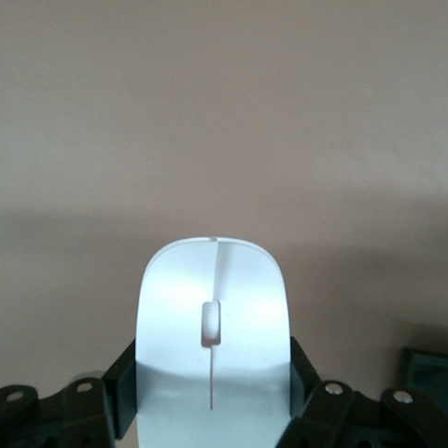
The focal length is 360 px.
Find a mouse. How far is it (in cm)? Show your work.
Location: (212, 349)
Endpoints: (136, 342), (289, 342)
Apparent size = 289 − 136 = 153 px
Physical size ≈ 5.4 cm
Depth = focal length × physical size / apparent size = 360 × 5.4 / 153 = 12.7 cm
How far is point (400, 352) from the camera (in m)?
0.26
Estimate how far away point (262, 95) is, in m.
0.25
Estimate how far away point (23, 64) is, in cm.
25.7
